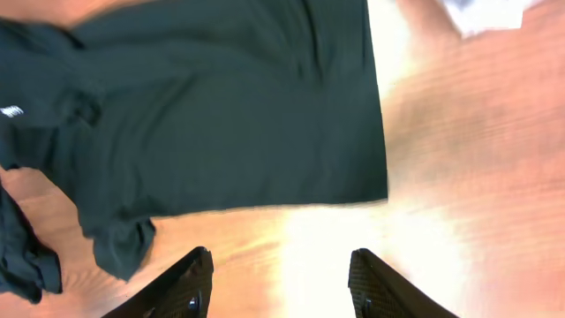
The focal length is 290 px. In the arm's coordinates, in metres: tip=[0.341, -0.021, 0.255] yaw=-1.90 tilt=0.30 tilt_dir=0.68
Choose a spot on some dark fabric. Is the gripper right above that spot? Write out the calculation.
Dark fabric: pixel (189, 107)
Going straight down, the gripper lands at: (337, 130)
Gap right in the image ≈ -0.198 m
Gap up in the image ≈ 0.021 m
Image right, in the arm's axes = (cos(yaw), sin(yaw)) = (cos(-1.90), sin(-1.90)) = (-0.323, -0.946)
Image up, in the arm's axes = (-sin(yaw), cos(yaw)) = (0.946, -0.323)
Move = gap right · image right + gap up · image up = -0.198 · (-0.323, -0.946) + 0.021 · (0.946, -0.323) = (0.084, 0.181) m
New position = tip + move = (0.341, -0.021) + (0.084, 0.181) = (0.425, 0.160) m
Length of the move = √(0.084² + 0.181²) = 0.200 m
Lined up (within 0.02 m)? 0.200 ≥ 0.02, so no
